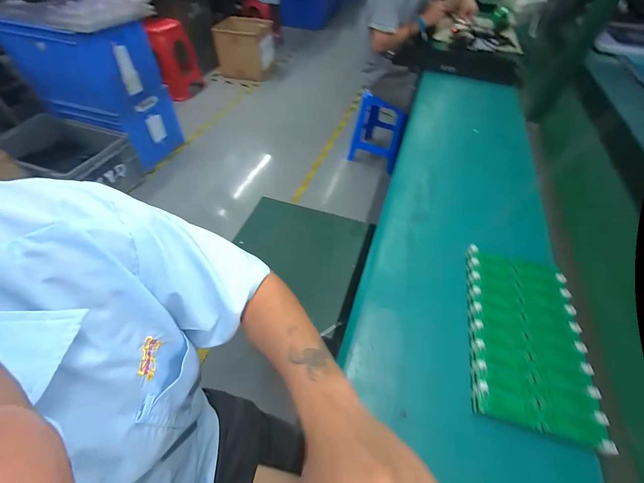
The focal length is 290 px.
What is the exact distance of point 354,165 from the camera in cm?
183.8

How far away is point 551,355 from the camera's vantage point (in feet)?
1.213

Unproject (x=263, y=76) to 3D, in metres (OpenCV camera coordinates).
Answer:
(-0.479, -1.348, 2.324)

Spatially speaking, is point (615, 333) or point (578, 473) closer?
point (578, 473)

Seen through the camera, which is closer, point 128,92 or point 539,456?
point 539,456

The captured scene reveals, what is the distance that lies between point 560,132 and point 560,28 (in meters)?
0.573

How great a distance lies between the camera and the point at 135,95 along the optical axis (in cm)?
146.1

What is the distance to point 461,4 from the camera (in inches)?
52.96

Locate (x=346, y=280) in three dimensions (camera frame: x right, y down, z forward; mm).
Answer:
(66, 108, 781)

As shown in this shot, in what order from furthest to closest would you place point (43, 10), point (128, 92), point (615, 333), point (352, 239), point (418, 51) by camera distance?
point (128, 92) → point (43, 10) → point (418, 51) → point (352, 239) → point (615, 333)

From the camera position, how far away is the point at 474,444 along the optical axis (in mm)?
322

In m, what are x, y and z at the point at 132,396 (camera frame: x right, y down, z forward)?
(-0.163, 0.134, 0.246)

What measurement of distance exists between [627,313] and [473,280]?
373mm

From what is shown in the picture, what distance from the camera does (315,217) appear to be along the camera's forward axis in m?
0.918

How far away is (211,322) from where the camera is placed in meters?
0.313

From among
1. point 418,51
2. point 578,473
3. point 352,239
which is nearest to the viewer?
point 578,473

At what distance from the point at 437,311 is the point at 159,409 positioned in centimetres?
37.2

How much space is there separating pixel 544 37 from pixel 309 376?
4.731ft

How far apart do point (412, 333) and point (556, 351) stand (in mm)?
180

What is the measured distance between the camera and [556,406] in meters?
0.330

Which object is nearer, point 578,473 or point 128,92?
point 578,473

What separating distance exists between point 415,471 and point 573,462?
0.786ft

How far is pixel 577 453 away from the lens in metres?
0.307
